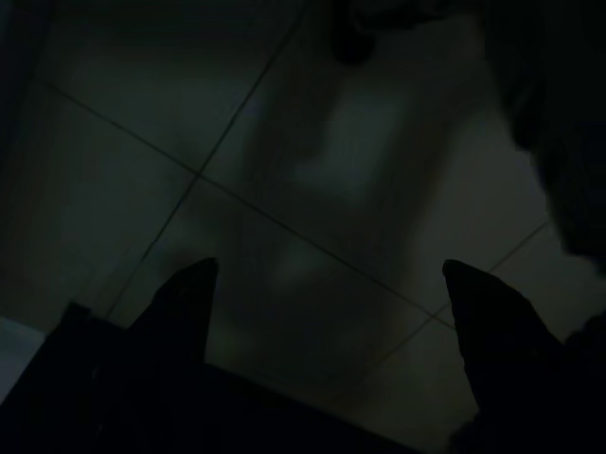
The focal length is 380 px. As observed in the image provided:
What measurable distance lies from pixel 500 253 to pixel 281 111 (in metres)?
0.43

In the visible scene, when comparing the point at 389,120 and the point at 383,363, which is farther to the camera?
the point at 383,363

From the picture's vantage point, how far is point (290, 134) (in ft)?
1.71

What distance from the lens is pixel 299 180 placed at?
55.5 centimetres

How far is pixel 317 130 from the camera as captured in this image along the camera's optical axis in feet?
1.71

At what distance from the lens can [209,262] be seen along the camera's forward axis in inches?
3.97

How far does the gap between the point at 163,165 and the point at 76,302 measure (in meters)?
0.31

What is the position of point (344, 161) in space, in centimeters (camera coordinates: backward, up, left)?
(-54.3, 9.5, -5.8)

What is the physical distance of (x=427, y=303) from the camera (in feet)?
2.33

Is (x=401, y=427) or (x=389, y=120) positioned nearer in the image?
(x=389, y=120)

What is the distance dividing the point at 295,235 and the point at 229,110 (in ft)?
0.70

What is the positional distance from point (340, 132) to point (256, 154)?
0.396 feet

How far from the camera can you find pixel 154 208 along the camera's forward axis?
1.839ft

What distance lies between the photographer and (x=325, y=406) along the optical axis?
0.85 metres

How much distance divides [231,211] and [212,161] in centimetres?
8.1

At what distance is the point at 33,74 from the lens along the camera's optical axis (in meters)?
0.45

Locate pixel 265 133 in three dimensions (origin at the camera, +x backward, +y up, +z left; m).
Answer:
(-0.518, 0.128, 0.051)

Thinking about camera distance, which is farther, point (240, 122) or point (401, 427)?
point (401, 427)

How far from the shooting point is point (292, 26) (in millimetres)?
457

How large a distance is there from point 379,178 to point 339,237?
117 millimetres

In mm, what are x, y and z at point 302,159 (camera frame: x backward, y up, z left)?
(-539, 97, 1)
